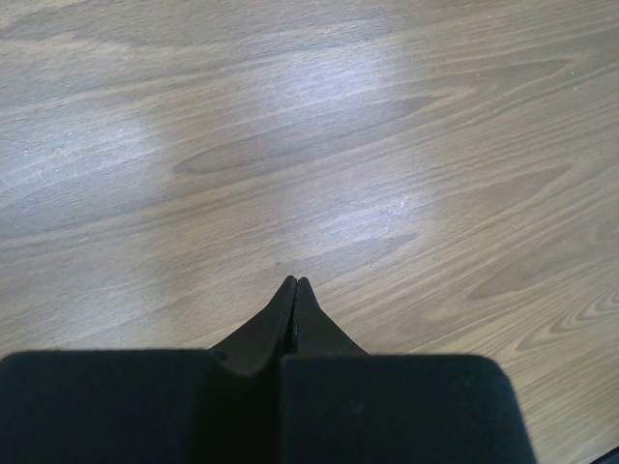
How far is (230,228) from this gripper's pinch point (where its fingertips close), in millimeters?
74

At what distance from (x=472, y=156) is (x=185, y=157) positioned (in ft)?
0.582

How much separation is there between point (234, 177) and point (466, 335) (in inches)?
8.21

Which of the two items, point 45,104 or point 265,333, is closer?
point 265,333

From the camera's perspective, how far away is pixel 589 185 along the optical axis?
0.285 m

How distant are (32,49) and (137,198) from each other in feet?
0.246

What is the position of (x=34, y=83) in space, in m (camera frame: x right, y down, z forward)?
(-0.122, -0.067, 0.164)

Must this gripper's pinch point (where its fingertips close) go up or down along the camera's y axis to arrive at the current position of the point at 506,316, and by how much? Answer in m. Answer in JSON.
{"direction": "down", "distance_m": 0.044}

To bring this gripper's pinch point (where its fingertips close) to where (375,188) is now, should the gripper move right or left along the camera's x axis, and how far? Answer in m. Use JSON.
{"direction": "right", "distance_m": 0.045}

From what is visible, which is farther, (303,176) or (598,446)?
(598,446)

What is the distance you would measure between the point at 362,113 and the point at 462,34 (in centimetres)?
7.8

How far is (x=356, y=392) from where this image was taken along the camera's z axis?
31 millimetres

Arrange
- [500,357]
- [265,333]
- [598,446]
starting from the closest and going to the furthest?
1. [265,333]
2. [500,357]
3. [598,446]

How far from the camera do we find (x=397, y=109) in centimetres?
22.0

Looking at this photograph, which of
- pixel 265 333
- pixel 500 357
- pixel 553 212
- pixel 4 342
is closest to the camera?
pixel 265 333

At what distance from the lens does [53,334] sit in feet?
0.634

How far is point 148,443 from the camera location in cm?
2.9

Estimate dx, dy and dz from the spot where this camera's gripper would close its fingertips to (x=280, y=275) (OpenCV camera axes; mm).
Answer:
(-13, 4, 75)

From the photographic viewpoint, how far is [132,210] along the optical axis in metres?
0.190

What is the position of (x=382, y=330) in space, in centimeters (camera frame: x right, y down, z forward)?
(4.8, 6.4, 25.9)

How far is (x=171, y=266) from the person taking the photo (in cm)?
20.3

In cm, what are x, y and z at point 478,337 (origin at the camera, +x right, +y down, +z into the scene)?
(12.8, 7.8, 29.0)

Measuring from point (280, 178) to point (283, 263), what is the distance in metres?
0.050

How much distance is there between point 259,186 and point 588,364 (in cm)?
34.7

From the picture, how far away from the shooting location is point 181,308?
0.691 feet

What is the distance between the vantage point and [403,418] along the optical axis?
0.098ft

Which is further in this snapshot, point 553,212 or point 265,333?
point 553,212
